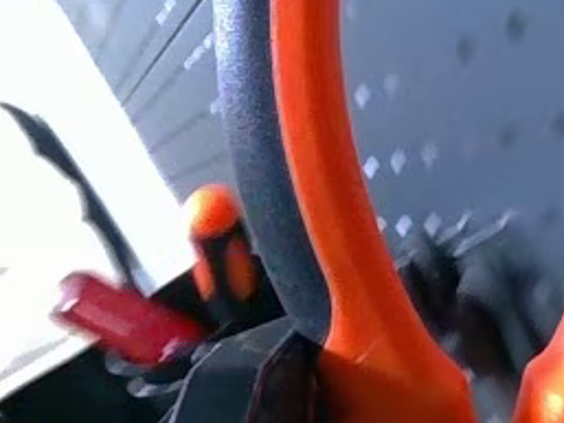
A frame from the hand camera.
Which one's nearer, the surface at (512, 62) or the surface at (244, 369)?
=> The surface at (244, 369)
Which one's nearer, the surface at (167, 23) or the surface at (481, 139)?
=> The surface at (481, 139)
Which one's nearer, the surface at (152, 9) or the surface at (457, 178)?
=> The surface at (457, 178)
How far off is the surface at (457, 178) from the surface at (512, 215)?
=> 0.026 m
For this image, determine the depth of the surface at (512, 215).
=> 0.263 m
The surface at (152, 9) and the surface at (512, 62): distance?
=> 0.287 m
